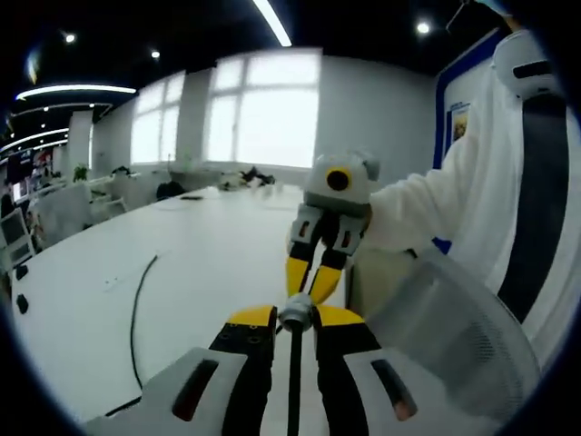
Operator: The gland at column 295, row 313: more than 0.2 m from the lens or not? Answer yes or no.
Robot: no
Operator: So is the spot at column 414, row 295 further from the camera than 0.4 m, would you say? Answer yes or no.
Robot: no
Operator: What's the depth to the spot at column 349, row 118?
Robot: 2.09 m
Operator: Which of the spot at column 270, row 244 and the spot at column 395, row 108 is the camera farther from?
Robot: the spot at column 395, row 108
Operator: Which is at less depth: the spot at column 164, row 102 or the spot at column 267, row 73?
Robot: the spot at column 267, row 73
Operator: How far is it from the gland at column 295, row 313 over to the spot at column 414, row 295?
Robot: 0.22 m
